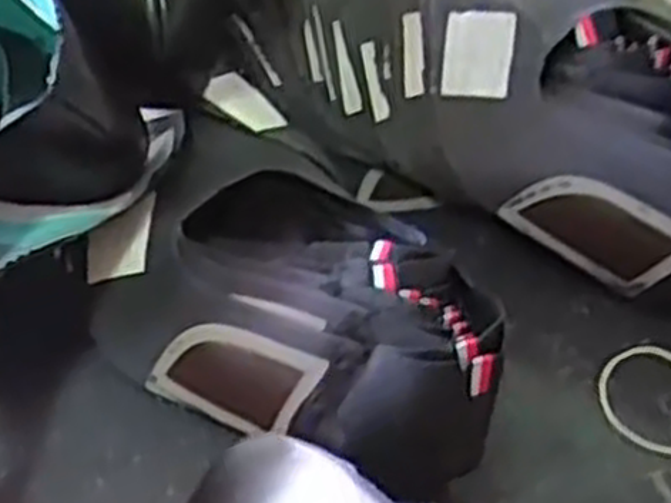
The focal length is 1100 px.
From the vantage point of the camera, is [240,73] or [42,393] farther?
[240,73]

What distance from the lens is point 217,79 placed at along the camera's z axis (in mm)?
552

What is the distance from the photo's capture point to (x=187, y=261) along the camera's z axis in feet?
1.566

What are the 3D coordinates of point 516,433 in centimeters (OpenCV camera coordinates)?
(7.3, 7.4, 44.2)

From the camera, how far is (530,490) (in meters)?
0.429

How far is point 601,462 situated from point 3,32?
35.1 centimetres

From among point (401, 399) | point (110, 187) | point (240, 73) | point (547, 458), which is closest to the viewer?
point (401, 399)

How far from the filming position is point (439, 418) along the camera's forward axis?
1.333 ft

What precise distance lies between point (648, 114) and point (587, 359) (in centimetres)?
10.8

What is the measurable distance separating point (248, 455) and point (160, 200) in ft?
0.539

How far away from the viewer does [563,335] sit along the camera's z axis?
48.8cm

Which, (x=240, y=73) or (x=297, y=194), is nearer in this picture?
(x=297, y=194)

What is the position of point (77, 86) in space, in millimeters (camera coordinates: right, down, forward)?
(-106, -67, 455)

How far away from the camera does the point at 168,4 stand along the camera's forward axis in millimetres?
504

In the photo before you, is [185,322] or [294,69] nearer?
[185,322]

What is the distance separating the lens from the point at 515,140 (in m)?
0.499

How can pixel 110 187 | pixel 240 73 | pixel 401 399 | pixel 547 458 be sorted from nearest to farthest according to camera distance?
1. pixel 401 399
2. pixel 547 458
3. pixel 110 187
4. pixel 240 73

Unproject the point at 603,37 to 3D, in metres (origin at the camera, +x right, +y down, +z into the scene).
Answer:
(0.123, -0.098, 0.519)

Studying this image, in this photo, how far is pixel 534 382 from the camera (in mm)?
464

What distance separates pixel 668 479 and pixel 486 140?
16.9 centimetres

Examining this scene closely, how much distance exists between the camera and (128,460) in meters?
0.448

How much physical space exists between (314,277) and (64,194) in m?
0.120

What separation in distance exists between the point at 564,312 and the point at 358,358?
0.422 feet
